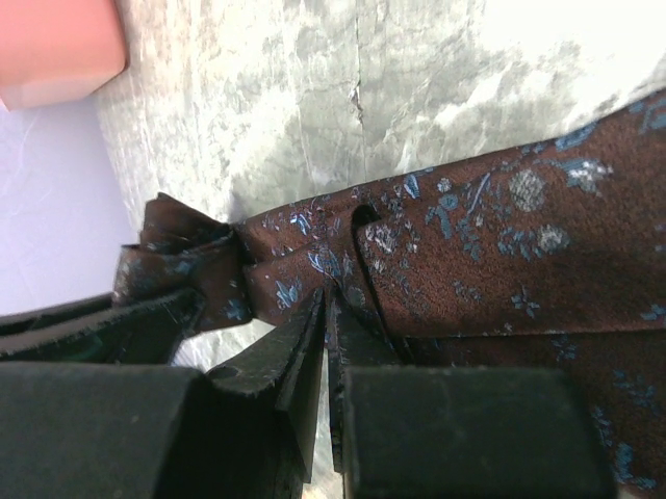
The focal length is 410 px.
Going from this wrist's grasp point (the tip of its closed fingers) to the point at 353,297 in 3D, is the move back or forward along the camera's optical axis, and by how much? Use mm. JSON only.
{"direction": "back", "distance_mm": 28}

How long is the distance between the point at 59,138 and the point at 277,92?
508 millimetres

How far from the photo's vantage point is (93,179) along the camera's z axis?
554 millimetres

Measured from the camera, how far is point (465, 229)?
8.4 cm

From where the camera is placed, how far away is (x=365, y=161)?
0.121m

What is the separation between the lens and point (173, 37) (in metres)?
0.215

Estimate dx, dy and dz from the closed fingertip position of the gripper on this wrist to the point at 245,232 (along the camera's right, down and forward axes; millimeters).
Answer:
(-40, -26, 43)

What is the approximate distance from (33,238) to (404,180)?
60.7 cm

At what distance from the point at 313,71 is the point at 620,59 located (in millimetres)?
87

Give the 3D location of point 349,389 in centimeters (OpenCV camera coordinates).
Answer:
(0.1, 1.1, 3.2)

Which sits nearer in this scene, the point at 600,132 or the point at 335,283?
the point at 600,132

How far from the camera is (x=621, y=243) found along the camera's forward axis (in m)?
0.062

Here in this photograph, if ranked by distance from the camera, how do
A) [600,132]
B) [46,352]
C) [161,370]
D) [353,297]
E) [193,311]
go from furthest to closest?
1. [193,311]
2. [46,352]
3. [353,297]
4. [600,132]
5. [161,370]

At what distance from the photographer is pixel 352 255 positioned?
4.50 inches

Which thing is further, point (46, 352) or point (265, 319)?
point (265, 319)

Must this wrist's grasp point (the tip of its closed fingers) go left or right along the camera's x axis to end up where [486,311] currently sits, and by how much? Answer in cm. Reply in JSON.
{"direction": "right", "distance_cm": 3.6}

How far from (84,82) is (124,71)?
0.038 meters

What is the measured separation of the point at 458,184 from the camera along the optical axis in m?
0.091

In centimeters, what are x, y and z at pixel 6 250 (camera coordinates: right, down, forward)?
(-43.6, 0.4, 52.7)

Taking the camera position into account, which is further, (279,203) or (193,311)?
(193,311)

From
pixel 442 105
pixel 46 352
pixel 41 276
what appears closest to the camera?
pixel 442 105

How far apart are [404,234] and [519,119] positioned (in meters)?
0.035

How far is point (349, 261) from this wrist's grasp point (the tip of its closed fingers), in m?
0.036

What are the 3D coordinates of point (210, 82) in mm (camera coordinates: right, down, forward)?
(-62, -79, 194)

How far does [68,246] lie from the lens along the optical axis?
565 mm

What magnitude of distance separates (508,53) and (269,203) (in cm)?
12.4

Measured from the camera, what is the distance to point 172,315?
0.187 meters
